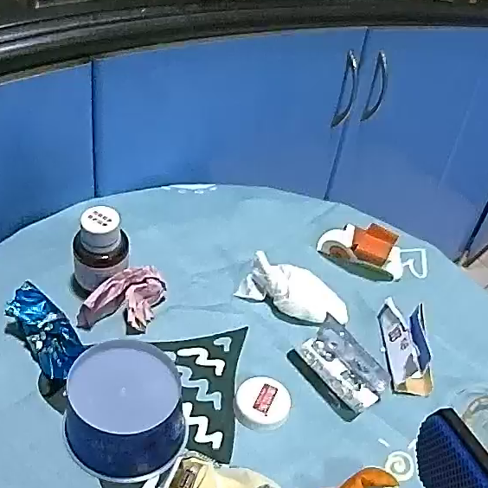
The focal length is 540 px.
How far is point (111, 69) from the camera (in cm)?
45.1
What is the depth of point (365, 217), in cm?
55.1
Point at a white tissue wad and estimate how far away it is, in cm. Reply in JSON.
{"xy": [296, 293], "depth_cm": 42.1}
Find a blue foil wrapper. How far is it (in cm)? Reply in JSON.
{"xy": [47, 329], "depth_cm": 37.5}
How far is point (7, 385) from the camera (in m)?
0.363
